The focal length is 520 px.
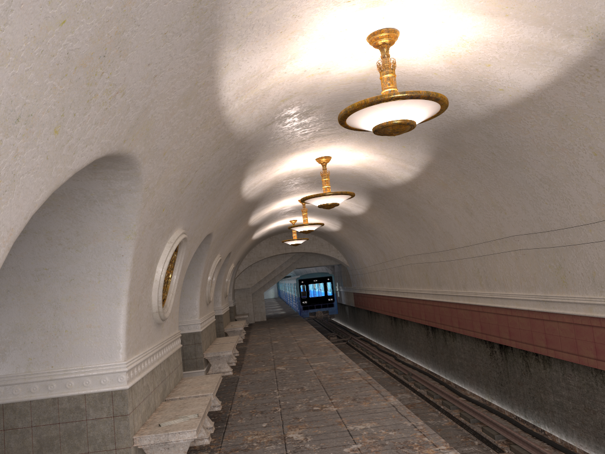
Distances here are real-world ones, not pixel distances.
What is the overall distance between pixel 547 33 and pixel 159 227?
164 inches

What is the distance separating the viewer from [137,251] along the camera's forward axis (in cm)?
510

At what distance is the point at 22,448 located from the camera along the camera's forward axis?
4.88 metres

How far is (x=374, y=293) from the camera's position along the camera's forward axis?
19887mm

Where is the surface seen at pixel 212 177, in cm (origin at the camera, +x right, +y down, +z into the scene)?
(-116, -63, 672)

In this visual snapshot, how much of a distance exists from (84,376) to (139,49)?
337 centimetres

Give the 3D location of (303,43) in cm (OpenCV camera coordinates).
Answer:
(1, -160, 458)

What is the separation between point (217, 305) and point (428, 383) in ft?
24.7

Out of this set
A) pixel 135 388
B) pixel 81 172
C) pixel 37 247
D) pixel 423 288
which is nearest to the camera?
pixel 81 172

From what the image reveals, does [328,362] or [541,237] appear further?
[328,362]

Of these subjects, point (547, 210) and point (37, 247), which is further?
point (547, 210)

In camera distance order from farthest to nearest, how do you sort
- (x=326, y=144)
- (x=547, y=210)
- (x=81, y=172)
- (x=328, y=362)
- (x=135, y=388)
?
(x=328, y=362), (x=326, y=144), (x=547, y=210), (x=135, y=388), (x=81, y=172)

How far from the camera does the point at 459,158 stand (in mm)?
7936

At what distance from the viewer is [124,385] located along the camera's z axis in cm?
500

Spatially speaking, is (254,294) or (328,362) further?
(254,294)

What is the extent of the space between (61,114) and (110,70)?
384 mm

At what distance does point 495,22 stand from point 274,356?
1019cm

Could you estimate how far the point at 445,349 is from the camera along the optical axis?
12900mm

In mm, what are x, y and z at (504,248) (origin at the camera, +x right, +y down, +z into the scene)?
(3386, 362, 8794)

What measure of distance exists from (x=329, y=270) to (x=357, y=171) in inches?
809

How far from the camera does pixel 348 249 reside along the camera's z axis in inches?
854

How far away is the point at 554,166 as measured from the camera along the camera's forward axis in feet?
20.9

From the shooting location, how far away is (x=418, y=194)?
10553 mm
